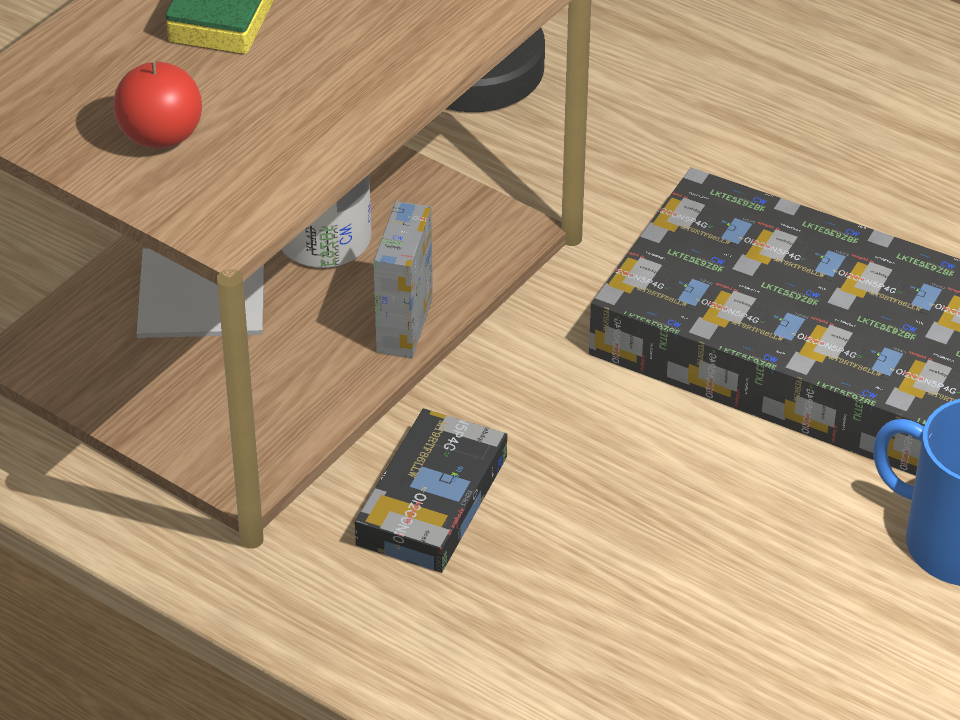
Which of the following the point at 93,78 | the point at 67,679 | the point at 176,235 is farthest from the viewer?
the point at 67,679

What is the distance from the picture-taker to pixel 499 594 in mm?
1926

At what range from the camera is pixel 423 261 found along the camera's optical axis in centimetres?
205.6

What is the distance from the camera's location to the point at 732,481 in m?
2.00

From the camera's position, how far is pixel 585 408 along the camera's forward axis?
2.06 metres

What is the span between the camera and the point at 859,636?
1900 millimetres

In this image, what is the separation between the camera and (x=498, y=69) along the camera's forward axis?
7.495 feet

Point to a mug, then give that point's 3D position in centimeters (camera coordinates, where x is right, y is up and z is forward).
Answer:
(930, 489), at (31.0, -8.9, 189.2)

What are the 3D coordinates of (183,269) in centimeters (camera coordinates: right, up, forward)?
(-23.0, 7.0, 213.6)

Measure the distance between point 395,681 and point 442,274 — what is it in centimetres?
39.3

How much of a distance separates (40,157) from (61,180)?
0.03 meters

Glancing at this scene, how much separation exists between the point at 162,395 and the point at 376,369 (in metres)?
0.16

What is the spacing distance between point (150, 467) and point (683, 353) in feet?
1.32

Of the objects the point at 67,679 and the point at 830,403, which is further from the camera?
the point at 67,679

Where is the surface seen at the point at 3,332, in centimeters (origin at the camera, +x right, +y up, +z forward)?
(-36.2, 2.1, 209.3)

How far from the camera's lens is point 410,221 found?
2.04 m

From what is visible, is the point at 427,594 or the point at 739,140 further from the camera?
the point at 739,140

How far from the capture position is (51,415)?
203.5 cm
